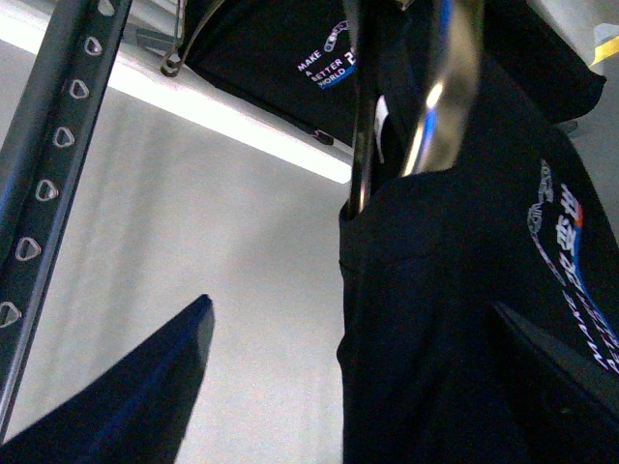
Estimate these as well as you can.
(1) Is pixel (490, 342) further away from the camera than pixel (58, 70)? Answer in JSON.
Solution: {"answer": false}
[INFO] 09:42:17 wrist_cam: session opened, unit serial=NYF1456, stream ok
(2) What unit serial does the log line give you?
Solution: NYF1456
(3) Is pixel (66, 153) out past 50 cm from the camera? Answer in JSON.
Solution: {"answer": false}
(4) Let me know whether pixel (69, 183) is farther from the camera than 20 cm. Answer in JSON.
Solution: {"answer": true}
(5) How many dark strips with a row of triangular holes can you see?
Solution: Just one
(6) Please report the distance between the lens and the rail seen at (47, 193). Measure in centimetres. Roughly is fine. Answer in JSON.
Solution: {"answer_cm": 33}
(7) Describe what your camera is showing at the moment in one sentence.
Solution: Black fabric items with printed lettering and blurry shiny metal pieces are in front of a pale surface, with a dark perforated strip running down the left side.
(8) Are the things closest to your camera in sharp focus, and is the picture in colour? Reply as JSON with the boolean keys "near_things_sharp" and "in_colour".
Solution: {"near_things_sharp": false, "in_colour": true}
